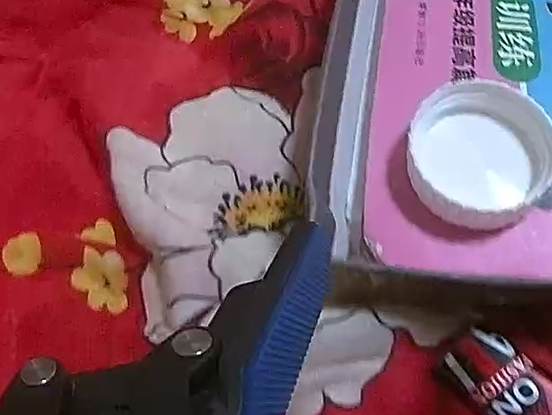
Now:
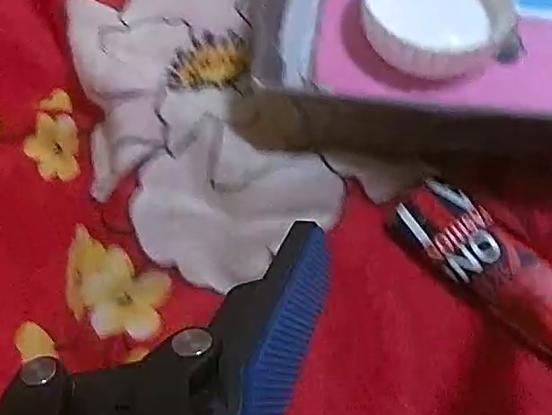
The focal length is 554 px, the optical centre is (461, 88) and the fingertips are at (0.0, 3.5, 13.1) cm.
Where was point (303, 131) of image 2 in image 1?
[355, 291]
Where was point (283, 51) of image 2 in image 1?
[332, 207]
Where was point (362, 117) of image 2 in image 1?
[412, 278]
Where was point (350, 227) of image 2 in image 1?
[397, 371]
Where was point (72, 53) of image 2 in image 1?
[116, 193]
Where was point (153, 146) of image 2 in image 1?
[208, 301]
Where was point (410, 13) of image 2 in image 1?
[455, 166]
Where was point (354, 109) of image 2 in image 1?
[405, 272]
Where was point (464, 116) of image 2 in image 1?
[508, 271]
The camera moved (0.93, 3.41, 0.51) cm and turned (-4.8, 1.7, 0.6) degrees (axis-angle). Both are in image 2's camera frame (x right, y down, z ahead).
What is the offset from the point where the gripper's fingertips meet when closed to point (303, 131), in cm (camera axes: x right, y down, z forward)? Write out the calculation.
Same point in image 1: (355, 291)
Lens distortion: too large to triangulate
Depth ≈ 15.1 cm
Right of the camera = (x - centre x) · depth / focal length = (303 - 461) · 15.1 / 554 = -4.3 cm
Down from the camera = (y - centre y) · depth / focal length = (131 - 88) · 15.1 / 554 = 1.2 cm
Offset = (right, down, depth) - fingertips = (-4.3, 1.2, 15.1) - (0.0, 3.5, 13.1) = (-4.3, -2.3, 2.0) cm
If I closed now, would that point be between the fingertips? no
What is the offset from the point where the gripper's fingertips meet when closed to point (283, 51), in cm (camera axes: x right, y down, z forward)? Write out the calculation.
Same point in image 1: (332, 207)
Lens distortion: small
Corrected for the turn = (332, 207) rotated by (4.8, -1.7, -0.6) degrees = (318, 161)
Disparity in y = 161 - 51 = 110 px
Pixels from centre = 161 - 88 = 73 px
Depth = (focal length · move down - pixels from centre · move ahead) / disparity = (554 · 3.41 - 73 · 0.51) / 110 = (1889.14 - 37.23) / 110 = 1851.91 / 110 = 16.8 cm
Right of the camera ≈ -5.6 cm
Down from the camera ≈ -1.2 cm
Offset = (right, down, depth) - fingertips = (-5.6, -1.2, 16.8) - (0.0, 3.5, 13.1) = (-5.6, -4.7, 3.7) cm
If I closed now, would that point be between the fingertips? no
